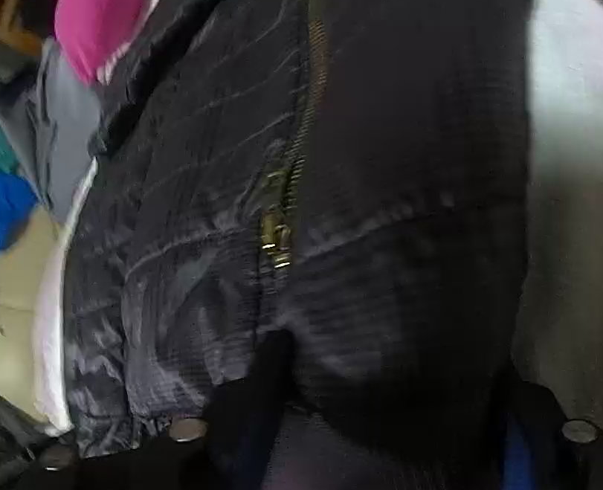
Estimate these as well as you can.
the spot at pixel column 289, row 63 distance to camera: 18.6 centimeters.
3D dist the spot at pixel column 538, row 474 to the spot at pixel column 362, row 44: 12.9 centimeters.
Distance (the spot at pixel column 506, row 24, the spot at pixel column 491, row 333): 8.3 centimeters.
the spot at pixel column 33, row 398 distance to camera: 75.8 centimeters.
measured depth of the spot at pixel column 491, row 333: 9.2 centimeters.
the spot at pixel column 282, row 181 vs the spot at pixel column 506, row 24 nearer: The spot at pixel column 506, row 24.
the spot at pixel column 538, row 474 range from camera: 6.4 centimeters.
